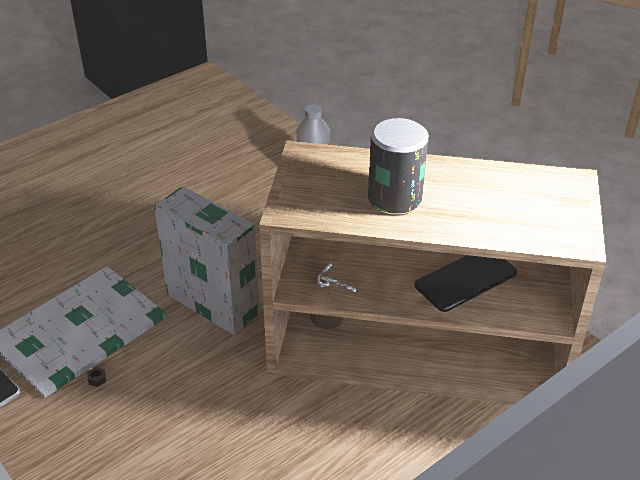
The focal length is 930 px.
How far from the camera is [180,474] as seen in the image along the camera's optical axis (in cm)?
129.4

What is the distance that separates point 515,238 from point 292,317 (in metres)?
0.434

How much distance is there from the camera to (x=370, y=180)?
48.72 inches

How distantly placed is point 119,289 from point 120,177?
323 mm

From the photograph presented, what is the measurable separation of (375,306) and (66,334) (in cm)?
50.8

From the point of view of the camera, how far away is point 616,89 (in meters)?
3.178

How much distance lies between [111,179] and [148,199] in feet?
0.329

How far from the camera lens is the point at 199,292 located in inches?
58.50

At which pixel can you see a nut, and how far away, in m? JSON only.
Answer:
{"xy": [96, 380], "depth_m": 1.402}

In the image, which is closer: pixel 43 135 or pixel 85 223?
pixel 85 223

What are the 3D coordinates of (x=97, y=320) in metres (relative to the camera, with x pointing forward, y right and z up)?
(1.498, -0.358, -0.129)

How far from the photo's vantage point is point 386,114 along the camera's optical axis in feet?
10.039

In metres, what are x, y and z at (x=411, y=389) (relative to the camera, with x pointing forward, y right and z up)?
(1.402, 0.138, -0.225)

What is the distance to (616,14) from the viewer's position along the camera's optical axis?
3.576m

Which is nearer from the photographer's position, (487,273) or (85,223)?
(487,273)

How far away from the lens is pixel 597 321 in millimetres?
2363

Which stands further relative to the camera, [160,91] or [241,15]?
[241,15]

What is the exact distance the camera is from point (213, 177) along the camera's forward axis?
70.82 inches

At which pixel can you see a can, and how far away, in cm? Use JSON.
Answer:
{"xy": [397, 165], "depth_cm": 118.9}
